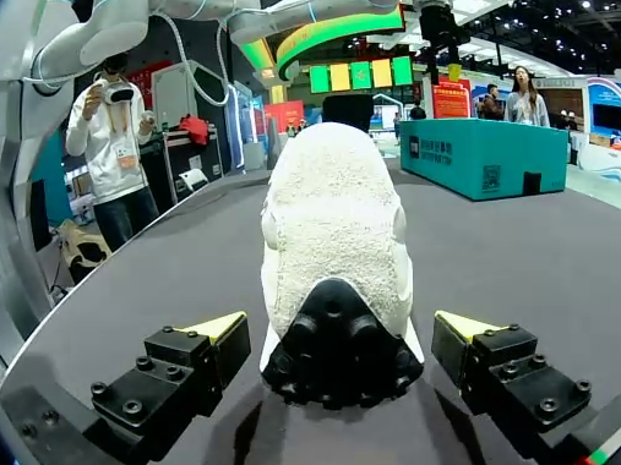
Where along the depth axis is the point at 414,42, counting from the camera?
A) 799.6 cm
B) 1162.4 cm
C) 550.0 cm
C
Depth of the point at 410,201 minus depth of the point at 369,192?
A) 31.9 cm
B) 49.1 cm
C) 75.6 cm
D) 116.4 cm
A
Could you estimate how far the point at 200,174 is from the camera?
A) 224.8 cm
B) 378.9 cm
A
